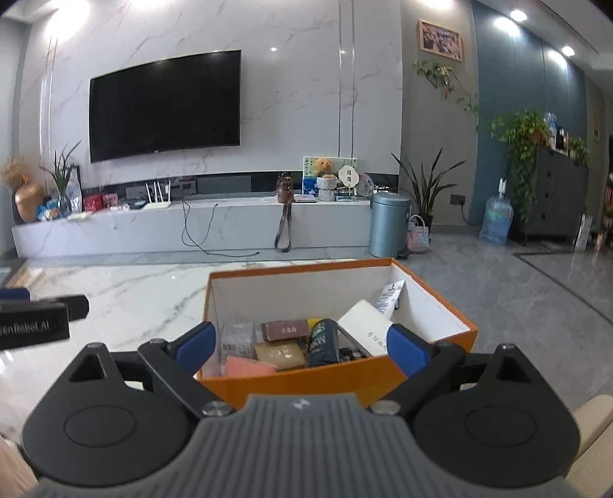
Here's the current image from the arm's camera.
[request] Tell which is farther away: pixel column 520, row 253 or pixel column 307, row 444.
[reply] Looks like pixel column 520, row 253.
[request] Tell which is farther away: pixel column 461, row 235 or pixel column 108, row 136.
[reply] Looks like pixel column 461, row 235.
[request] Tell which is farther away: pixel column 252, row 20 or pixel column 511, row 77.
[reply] Looks like pixel column 511, row 77.
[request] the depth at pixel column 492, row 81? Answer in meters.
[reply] The depth is 1.80 meters.
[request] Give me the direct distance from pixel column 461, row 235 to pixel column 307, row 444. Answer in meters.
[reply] 2.68 meters
